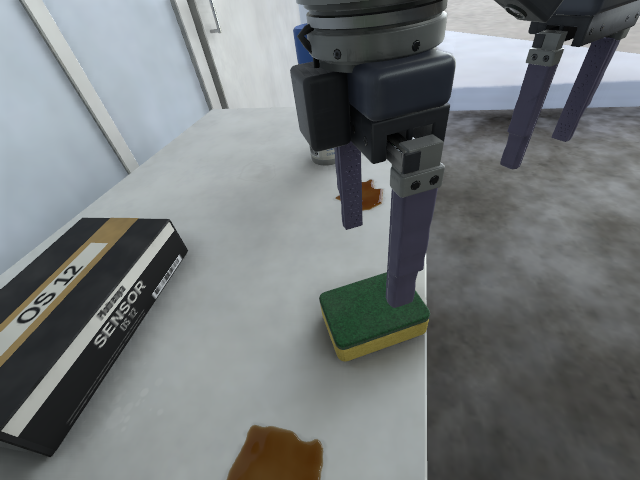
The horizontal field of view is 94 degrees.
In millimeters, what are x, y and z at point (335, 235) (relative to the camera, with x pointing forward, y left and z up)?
(423, -22, 6)

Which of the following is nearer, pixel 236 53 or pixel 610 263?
pixel 236 53

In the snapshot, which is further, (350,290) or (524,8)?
(350,290)

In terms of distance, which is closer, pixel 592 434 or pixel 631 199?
pixel 592 434

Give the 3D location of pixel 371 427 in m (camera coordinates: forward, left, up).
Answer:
(0.247, -0.042, -0.154)

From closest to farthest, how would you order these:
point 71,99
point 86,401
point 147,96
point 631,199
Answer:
1. point 86,401
2. point 71,99
3. point 147,96
4. point 631,199

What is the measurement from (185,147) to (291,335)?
1.896ft

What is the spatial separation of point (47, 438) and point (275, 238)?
0.975 feet

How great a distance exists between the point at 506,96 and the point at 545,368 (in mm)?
2671

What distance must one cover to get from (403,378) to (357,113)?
0.768 feet

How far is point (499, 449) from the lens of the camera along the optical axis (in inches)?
35.33

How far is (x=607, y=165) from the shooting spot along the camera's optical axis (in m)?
1.848

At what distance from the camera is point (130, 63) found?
785 mm

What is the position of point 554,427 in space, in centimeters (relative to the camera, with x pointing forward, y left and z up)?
(92.1, -71.9, -57.5)

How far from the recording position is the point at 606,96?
2.552 meters

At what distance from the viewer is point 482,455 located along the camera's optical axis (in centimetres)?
89.2

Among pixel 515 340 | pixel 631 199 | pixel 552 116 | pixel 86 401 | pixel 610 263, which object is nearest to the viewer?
pixel 86 401

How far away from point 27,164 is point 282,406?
2.283 ft

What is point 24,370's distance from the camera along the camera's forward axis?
255 millimetres

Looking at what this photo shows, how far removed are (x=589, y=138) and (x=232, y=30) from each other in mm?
2411

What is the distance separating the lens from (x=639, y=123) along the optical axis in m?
2.165

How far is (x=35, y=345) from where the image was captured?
27.2 cm

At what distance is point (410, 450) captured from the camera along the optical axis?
0.233 m
